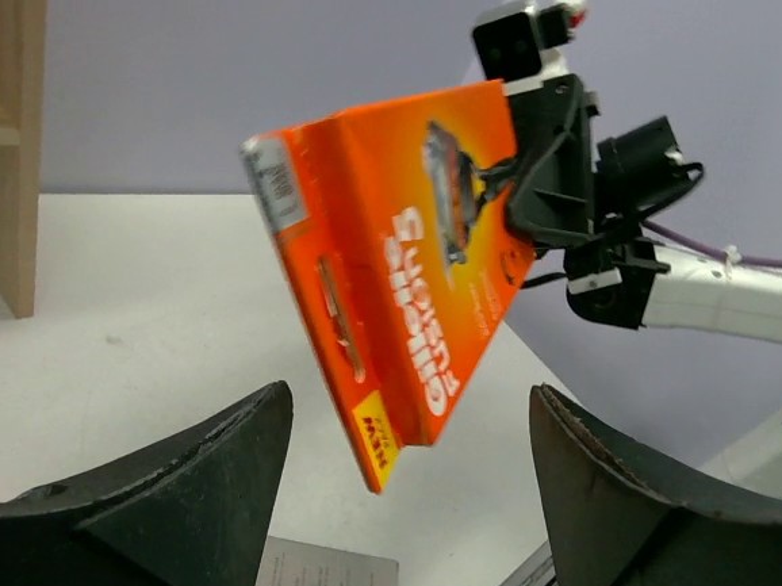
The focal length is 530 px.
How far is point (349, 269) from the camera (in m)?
0.137
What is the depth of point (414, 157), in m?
0.163
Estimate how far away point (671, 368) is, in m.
0.865
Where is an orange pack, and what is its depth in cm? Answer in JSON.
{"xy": [383, 195], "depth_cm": 14.1}
